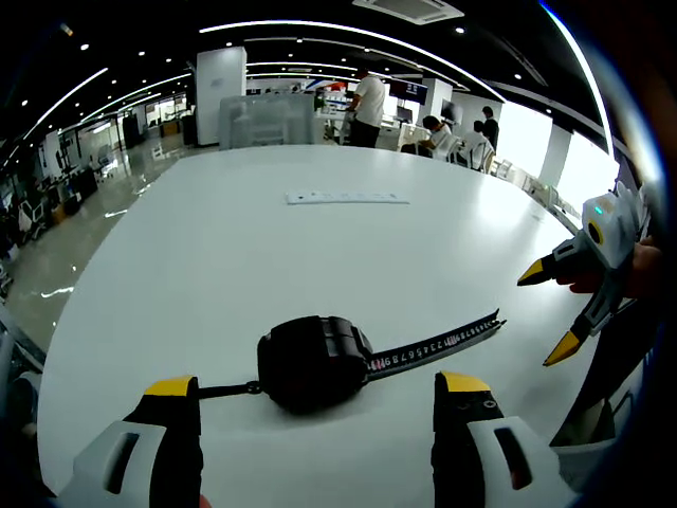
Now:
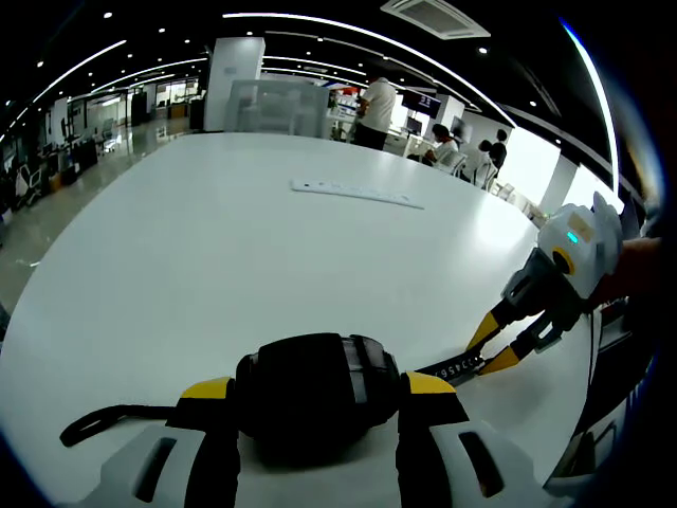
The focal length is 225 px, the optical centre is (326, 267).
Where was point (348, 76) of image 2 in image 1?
[333, 72]
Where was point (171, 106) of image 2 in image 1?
[163, 124]
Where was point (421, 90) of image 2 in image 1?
[407, 77]
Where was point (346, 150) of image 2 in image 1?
[338, 154]
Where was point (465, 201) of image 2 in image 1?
[463, 188]
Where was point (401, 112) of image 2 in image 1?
[390, 103]
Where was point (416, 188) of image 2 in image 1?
[407, 183]
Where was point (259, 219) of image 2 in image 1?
[265, 236]
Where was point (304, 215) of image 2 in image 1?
[303, 227]
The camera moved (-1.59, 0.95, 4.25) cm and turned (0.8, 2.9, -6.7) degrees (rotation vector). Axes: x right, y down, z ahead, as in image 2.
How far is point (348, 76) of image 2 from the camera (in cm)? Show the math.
Same point in image 1: (333, 72)
Lens distortion: too large to triangulate
Depth ≈ 425.2 cm
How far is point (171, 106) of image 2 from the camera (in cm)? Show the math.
Same point in image 1: (163, 124)
Lens distortion: too large to triangulate
Depth ≈ 359.7 cm
